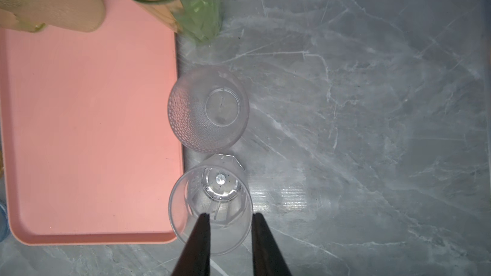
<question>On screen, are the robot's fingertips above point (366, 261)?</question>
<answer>Yes.</answer>
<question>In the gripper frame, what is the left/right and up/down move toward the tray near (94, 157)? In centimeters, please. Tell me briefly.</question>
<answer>It's 20.9 centimeters to the left and 10.3 centimeters down.</answer>
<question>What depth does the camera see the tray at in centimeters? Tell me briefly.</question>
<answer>29.7 centimeters.</answer>
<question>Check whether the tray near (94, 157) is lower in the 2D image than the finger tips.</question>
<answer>No.</answer>
